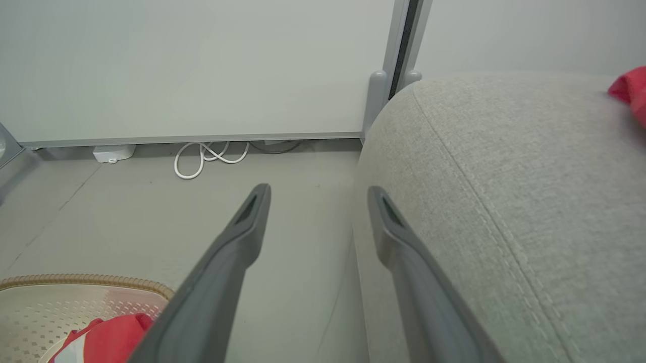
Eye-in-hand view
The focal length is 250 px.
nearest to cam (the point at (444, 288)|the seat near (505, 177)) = the point at (444, 288)
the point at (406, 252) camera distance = 3 inches
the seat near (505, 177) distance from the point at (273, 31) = 19 inches
